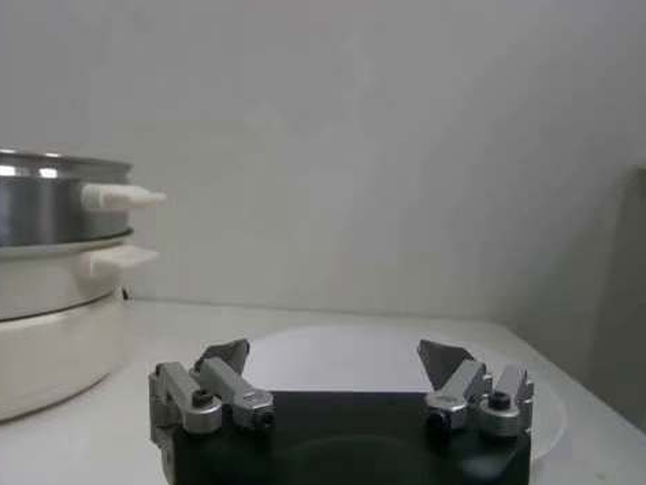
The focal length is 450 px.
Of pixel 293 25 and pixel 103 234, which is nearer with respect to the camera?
pixel 103 234

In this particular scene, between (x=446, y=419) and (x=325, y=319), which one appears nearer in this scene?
(x=446, y=419)

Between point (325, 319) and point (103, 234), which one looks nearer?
point (103, 234)

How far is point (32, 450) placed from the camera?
0.333 metres

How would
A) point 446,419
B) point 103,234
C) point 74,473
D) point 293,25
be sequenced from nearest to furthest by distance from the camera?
point 446,419 → point 74,473 → point 103,234 → point 293,25

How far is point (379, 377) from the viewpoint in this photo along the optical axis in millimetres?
497

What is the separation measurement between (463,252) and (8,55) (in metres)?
0.824

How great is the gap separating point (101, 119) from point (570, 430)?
774 millimetres

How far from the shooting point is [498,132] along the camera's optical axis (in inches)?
29.16

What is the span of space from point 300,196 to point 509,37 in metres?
0.423

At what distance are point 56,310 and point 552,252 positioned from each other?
28.96 inches

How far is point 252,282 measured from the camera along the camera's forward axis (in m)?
0.772

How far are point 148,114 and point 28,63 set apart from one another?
0.702 feet

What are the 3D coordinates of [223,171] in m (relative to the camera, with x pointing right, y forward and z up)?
(-0.166, 0.747, 0.118)

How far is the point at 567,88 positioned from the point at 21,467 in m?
0.849

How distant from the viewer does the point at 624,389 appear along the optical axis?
0.808m

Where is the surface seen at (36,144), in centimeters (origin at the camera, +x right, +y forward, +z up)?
(-48.2, 73.8, 16.4)

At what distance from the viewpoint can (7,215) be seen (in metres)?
0.345

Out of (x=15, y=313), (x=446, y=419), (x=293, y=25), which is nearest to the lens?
(x=446, y=419)

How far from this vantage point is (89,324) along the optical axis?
420mm

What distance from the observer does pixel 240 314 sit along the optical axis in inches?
28.55

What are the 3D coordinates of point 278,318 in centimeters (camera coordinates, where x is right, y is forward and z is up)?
(-7.1, 71.5, -12.1)

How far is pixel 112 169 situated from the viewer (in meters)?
0.429
